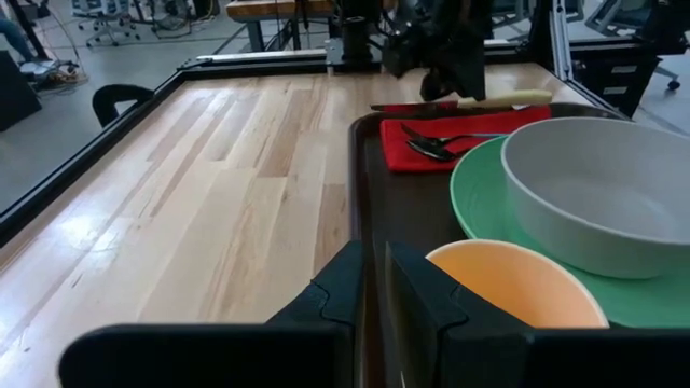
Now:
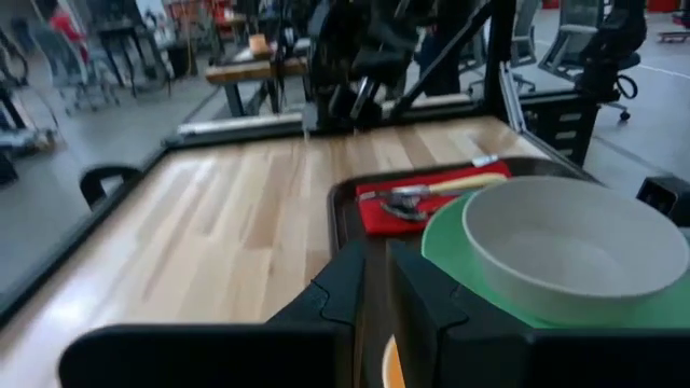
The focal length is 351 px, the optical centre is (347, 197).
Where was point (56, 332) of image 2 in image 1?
[65, 242]
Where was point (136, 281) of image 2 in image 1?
[145, 200]
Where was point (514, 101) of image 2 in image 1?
[563, 47]
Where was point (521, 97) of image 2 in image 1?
[571, 43]
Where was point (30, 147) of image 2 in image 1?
[52, 78]
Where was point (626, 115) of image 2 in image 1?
[676, 85]
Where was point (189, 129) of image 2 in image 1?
[206, 57]
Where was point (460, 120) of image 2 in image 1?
[498, 65]
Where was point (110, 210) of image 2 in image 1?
[122, 132]
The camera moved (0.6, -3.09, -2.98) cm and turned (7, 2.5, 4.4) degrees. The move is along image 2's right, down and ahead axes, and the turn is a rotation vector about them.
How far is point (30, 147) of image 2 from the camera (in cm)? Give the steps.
In image 1: (52, 78)
Lens distortion: small
Corrected for the turn = (52, 78) rotated by (-7, -2.5, -4.4) degrees = (28, 144)
Shift in y = 144 - 147 = -3 px, too small to triangulate
Depth by eye: about 338.3 cm
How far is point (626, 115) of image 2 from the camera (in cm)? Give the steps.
In image 1: (676, 85)
Lens distortion: small
Corrected for the turn = (676, 85) rotated by (-7, -2.5, -4.4) degrees = (631, 112)
Shift in x = 631 - 626 = 5 px, too small to triangulate
Depth by eye: about 287.1 cm
